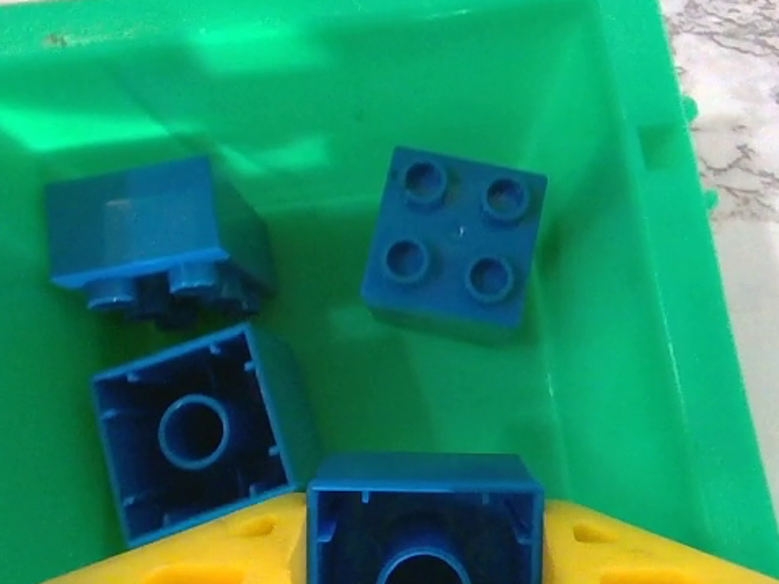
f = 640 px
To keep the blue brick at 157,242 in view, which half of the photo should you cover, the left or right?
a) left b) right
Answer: b)
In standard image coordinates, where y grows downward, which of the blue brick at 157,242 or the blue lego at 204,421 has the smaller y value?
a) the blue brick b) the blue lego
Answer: a)
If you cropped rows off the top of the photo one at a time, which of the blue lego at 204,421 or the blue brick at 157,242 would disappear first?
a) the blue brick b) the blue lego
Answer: a)
